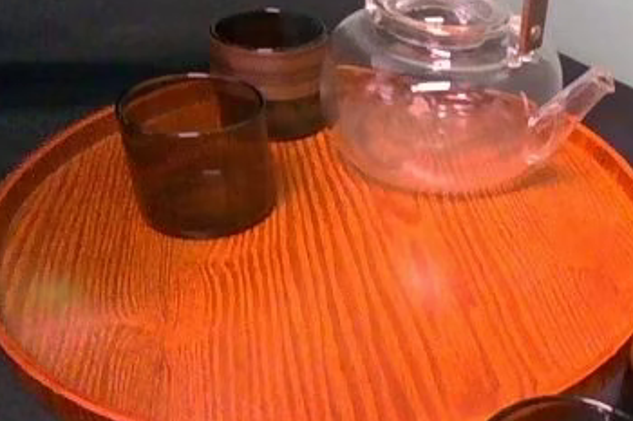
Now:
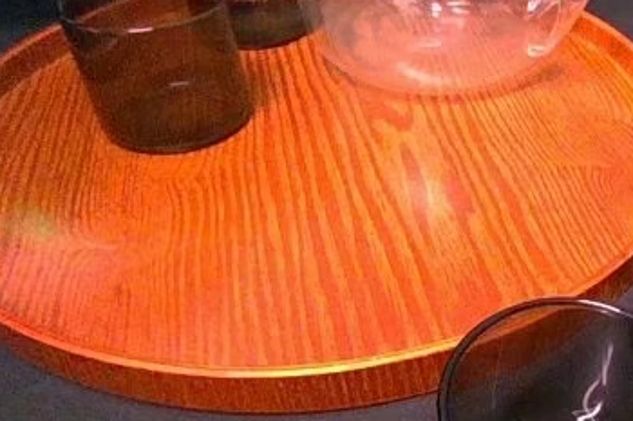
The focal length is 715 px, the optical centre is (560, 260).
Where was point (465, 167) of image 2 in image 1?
[468, 262]
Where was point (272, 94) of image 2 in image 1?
[293, 185]
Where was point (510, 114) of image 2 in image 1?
[508, 214]
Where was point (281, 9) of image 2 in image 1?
[303, 108]
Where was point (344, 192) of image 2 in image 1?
[360, 281]
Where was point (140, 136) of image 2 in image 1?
[175, 221]
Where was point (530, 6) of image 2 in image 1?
[531, 122]
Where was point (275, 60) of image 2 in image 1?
[295, 152]
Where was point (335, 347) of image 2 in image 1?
out of view
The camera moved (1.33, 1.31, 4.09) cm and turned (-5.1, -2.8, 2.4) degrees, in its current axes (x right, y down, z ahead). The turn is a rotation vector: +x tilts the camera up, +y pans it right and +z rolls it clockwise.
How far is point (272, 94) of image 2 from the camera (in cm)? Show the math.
In image 1: (293, 185)
Lens distortion: small
With the camera's turn undone = (293, 185) rotated by (5.1, 2.8, -2.4) degrees = (325, 132)
Disparity in x = 325 - 272 = 53 px
Pixels from centre = 325 - 560 = -235 px
Depth = (focal length × move right - pixels from centre × move ahead) / disparity = (715 × 1.33 - (-235) × 4.09) / 53 = (950.95 - (-961.15)) / 53 = 1912.1 / 53 = 36.1 cm
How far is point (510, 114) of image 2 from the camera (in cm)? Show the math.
In image 1: (508, 214)
Lens distortion: small
With the camera's turn undone = (508, 214) rotated by (5.1, 2.8, -2.4) degrees = (539, 151)
Disparity in y = 151 - 114 = 37 px
Pixels from centre = 151 - 260 = -109 px
Depth = (focal length × move down - pixels from centre × move ahead) / disparity = (715 × 1.31 - (-109) × 4.09) / 37 = (936.65 - (-445.81)) / 37 = 1382.46 / 37 = 37.4 cm
